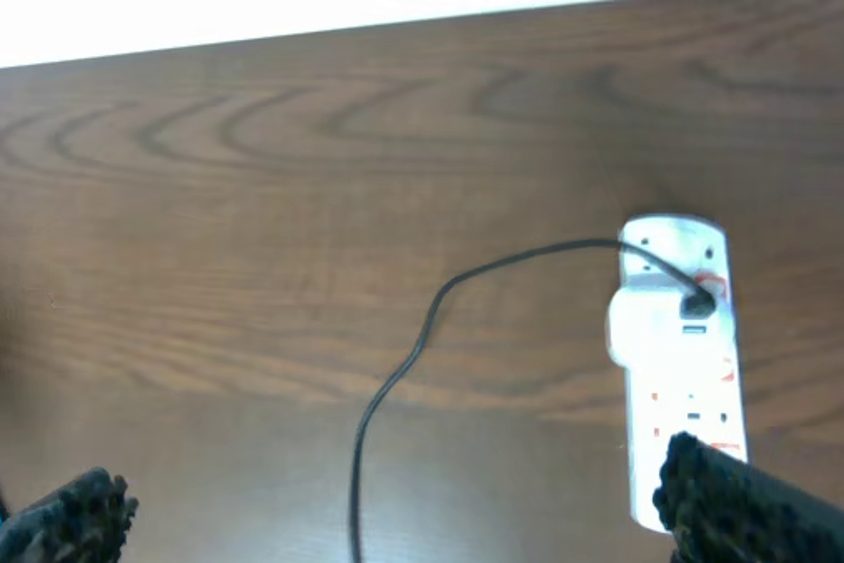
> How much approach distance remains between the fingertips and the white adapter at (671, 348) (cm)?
21.3 centimetres.
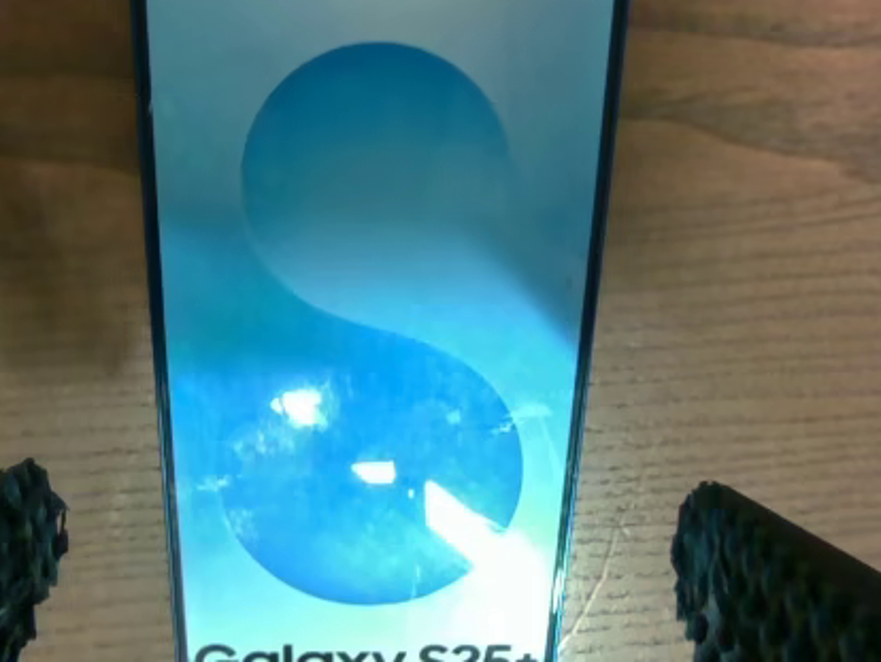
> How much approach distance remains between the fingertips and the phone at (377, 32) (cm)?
4.0 centimetres.
